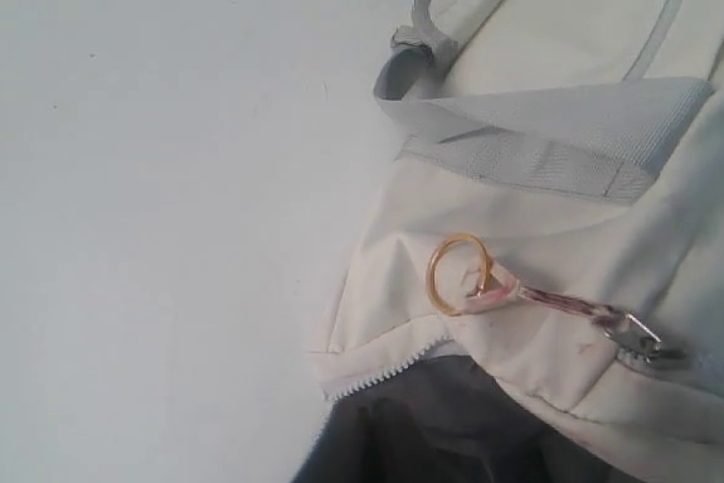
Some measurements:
Question: What would you say the width of the zip slider at (621, 328) is? Round it. Reply in plain English.
Answer: The zip slider at (621, 328) is approximately 0.01 m in width.

Question: How far back from the lens is the zip slider at (621, 328)? Round it. Reply in plain English.
Answer: Judging by eye, the zip slider at (621, 328) is 0.20 m from the camera.

